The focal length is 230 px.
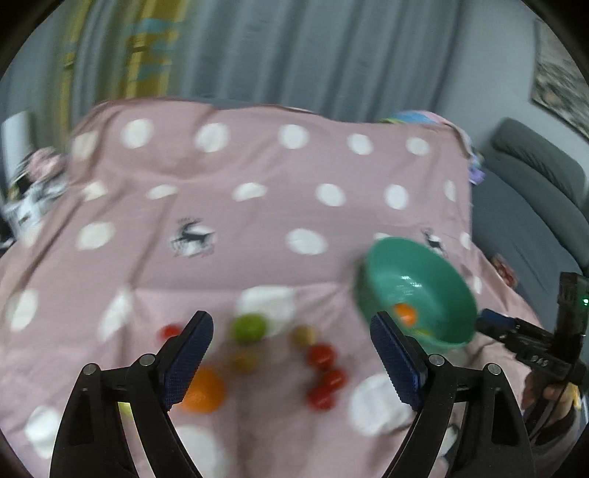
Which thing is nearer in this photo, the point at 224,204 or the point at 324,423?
the point at 324,423

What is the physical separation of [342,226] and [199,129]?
1.292 feet

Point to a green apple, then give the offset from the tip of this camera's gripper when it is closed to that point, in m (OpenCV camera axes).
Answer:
(248, 328), offset (-0.046, 0.046, 0.096)

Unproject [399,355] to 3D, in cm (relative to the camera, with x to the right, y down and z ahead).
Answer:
(4.1, 4.0, 7.3)

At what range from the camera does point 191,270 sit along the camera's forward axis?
0.955ft

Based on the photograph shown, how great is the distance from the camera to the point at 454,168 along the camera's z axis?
548 mm

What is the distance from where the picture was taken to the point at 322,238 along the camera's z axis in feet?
1.41

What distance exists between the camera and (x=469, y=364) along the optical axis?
25.6 centimetres

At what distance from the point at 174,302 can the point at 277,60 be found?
94.2 centimetres

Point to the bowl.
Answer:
[434,272]

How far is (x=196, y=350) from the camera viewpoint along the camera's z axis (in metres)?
0.08

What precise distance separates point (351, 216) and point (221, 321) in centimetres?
39.5

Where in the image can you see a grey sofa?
(533, 205)

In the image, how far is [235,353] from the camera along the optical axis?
0.23 m

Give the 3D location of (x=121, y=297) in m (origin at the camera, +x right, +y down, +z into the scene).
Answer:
(-0.188, 0.051, 0.193)

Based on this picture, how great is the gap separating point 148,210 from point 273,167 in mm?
304

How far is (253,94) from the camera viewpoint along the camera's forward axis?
0.75 metres

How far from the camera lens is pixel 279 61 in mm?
685

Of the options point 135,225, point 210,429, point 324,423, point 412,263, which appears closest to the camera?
point 210,429

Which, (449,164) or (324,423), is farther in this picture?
(449,164)
